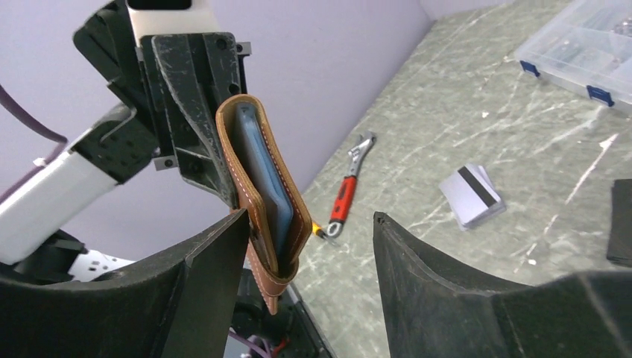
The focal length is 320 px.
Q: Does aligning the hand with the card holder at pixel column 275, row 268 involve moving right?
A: no
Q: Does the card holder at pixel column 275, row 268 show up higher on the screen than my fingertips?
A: no
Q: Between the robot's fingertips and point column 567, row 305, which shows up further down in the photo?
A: point column 567, row 305
